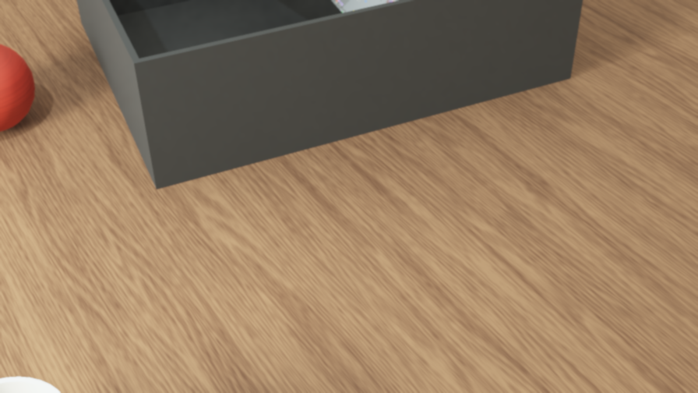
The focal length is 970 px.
Prompt: Verify: the spot at column 81, row 26 has smaller depth from the camera than the spot at column 491, row 71. True or false?
Response: false

Prompt: How far does the camera sit from the spot at column 447, row 97? Round it. Tell me briefly.
Response: Roughly 0.86 metres from the viewpoint.

Prompt: Which is the closer of the two, the spot at column 312, row 241 or the spot at column 502, row 74? Answer in a sentence.
Response: I'd say the spot at column 312, row 241.

